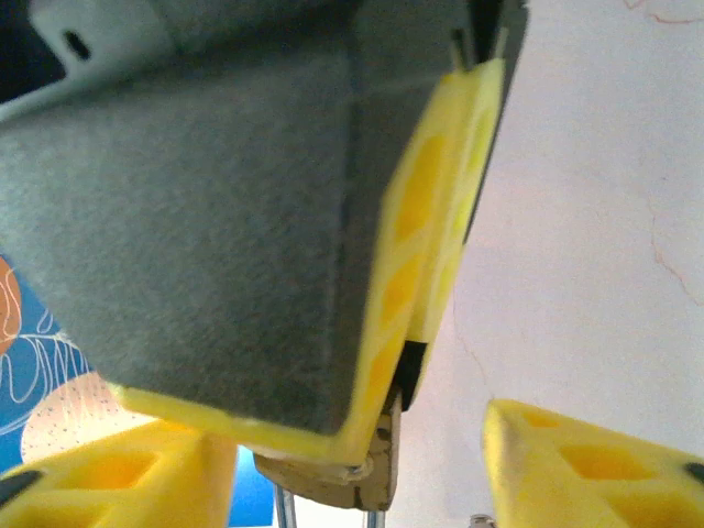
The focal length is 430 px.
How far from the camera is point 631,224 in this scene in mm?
220

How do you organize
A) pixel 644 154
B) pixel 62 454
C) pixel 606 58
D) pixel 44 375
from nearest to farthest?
1. pixel 62 454
2. pixel 644 154
3. pixel 606 58
4. pixel 44 375

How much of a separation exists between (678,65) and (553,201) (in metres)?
0.10

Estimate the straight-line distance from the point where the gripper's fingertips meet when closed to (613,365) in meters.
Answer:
0.19

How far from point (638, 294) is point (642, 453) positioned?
17.4 centimetres

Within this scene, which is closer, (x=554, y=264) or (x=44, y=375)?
(x=554, y=264)

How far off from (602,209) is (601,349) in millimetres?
77

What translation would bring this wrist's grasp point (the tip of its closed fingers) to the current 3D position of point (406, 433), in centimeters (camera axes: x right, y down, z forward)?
(5.9, 15.7, 39.2)

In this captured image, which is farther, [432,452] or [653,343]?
[432,452]

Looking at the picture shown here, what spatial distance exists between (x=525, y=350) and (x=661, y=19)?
0.20 metres

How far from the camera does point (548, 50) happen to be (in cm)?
30.2

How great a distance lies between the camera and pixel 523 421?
0.259 ft

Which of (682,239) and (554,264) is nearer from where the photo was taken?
(682,239)

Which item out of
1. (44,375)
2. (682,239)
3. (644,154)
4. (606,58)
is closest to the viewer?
(682,239)

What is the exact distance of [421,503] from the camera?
0.43 meters

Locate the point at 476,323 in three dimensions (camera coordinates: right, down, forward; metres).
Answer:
(0.104, 0.051, 0.361)

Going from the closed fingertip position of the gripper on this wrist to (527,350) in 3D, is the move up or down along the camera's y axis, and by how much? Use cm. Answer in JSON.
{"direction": "down", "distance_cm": 2.4}

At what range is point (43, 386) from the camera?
0.54m

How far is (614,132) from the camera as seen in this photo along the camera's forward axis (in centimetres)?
23.8

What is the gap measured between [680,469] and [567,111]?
10.43 inches

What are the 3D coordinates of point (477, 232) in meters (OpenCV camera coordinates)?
(0.108, -0.027, 0.374)

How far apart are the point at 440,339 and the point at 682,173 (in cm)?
26.3

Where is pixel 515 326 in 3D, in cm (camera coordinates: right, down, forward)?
(11.6, 4.5, 30.8)

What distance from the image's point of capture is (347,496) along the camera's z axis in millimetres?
82

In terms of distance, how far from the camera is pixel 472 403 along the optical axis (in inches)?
13.96

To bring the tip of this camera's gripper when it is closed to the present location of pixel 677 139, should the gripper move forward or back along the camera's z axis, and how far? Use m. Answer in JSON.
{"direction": "forward", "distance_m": 0.107}

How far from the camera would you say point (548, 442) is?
0.07 metres
